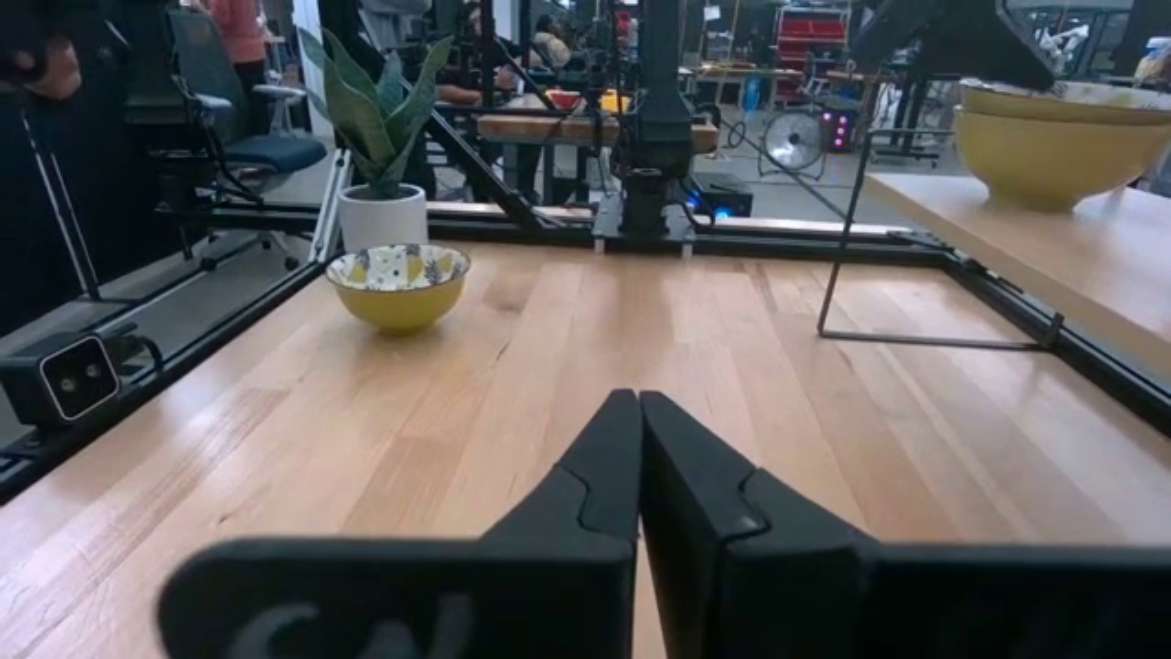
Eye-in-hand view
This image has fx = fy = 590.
Does the white pot at <385, 222> lie within pixel columns 0 to width / 2?
Options: yes | no
yes
If something struck the potted plant on its left as seen in the photo, would the potted plant move toward the edge or the middle of the frame?
Options: the middle | the edge
the middle
If this photo were cut into a left photo and a right photo, which one, right or left, would the mini bowl at <1047, 163> mostly be missing from?
Options: left | right
left
